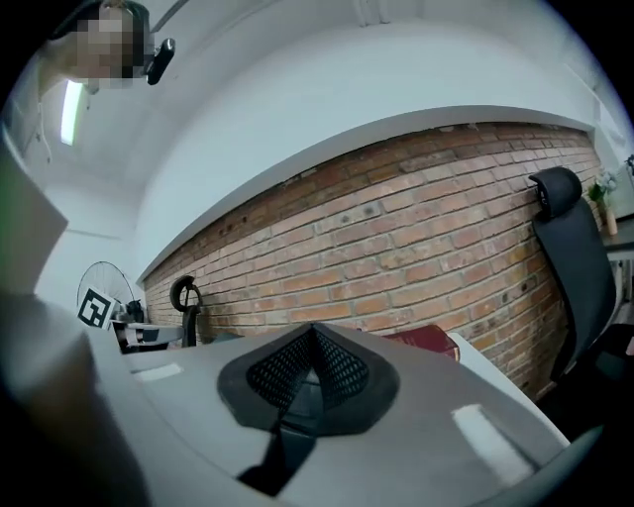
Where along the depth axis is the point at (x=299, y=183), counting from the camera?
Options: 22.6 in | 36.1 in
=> 22.6 in
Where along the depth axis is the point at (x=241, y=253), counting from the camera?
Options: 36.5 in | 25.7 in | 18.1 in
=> 25.7 in
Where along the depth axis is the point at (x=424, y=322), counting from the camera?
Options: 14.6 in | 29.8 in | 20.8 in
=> 14.6 in
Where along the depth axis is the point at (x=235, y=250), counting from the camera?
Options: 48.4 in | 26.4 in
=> 26.4 in
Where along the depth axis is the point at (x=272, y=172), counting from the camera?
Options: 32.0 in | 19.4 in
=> 19.4 in
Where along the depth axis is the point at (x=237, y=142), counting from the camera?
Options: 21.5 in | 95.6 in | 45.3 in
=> 21.5 in
